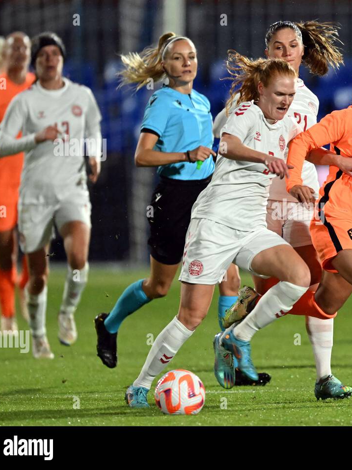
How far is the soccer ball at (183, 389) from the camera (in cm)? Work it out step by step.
Opposite edges: (154, 393), (205, 392)
Actual span: about 25.4 cm
Apparent span = sqrt((205 - 154)^2 + (393 - 392)^2) = 51 px
Focal length: about 1030 px
Depth = focal length * actual span / apparent span = 1030 * 25.4 / 51 = 513.0 cm
